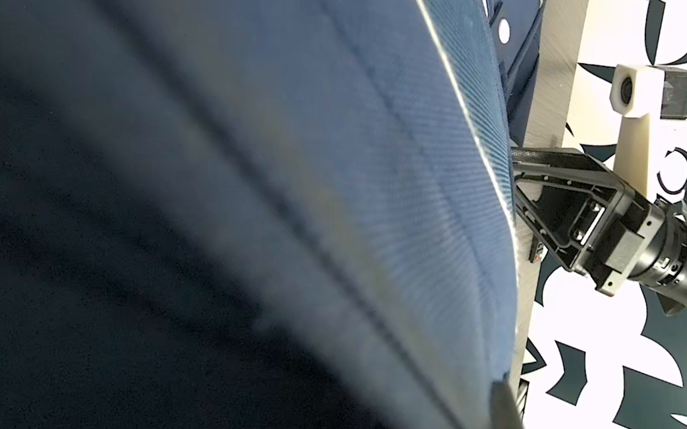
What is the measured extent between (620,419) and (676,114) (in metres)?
0.696

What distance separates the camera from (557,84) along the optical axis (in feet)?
2.117

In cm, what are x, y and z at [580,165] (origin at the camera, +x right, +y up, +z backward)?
(15.2, 2.8, -25.7)

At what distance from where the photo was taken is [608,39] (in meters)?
0.695

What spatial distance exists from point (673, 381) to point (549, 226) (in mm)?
641

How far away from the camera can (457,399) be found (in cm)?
7.7

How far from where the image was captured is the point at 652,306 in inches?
26.95

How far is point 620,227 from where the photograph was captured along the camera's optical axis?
0.248m

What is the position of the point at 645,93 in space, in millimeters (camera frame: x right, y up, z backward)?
(191, 71, -240)

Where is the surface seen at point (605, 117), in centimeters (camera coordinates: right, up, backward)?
(47.5, 16.3, -70.9)

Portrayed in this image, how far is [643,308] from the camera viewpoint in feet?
2.274

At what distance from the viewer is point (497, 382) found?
3.49 inches

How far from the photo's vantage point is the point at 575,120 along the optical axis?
742 millimetres

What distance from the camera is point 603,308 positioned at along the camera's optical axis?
2.412 feet
